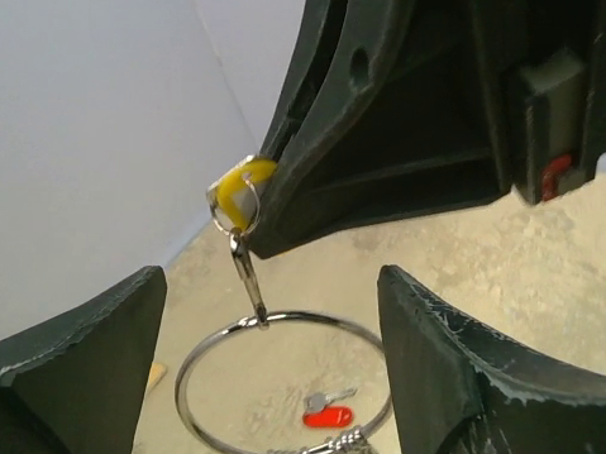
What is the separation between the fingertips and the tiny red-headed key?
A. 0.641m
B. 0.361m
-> B
